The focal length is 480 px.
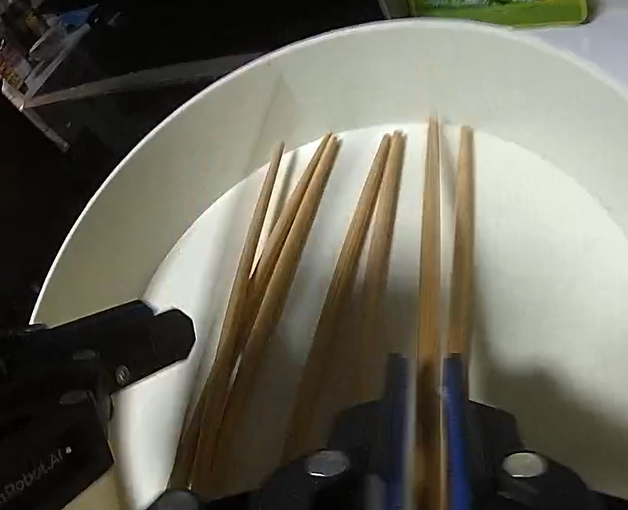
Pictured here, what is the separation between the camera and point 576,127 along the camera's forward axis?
0.524 ft

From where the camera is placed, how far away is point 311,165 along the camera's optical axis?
0.25 metres

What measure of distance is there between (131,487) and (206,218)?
153 millimetres

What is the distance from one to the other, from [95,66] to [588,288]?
649 millimetres

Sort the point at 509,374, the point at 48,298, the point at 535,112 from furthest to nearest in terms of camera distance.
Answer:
the point at 48,298 → the point at 535,112 → the point at 509,374

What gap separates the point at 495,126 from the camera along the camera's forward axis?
0.20 metres

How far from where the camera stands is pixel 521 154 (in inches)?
7.76

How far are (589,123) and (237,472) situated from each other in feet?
0.64

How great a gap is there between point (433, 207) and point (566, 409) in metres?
0.10

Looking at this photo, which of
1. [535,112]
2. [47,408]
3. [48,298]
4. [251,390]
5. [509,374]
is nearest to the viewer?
[47,408]

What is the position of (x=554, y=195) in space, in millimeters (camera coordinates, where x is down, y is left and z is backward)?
(-25, -99, -181)

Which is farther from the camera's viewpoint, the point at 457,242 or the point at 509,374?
the point at 457,242

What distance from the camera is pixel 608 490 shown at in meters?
0.12

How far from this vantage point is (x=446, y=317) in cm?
17.6

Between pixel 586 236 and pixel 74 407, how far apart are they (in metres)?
0.18

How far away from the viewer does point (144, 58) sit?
0.49 m

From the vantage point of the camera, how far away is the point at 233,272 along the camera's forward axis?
0.24 metres

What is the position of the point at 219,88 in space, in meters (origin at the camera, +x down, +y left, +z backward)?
(-0.086, 0.052, -0.240)

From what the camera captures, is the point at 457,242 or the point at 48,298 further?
the point at 48,298

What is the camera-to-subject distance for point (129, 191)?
0.25 metres

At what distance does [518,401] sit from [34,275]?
0.30 metres

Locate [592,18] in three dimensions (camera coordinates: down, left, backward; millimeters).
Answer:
(-168, -182, -261)

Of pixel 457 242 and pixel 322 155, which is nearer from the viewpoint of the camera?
pixel 457 242
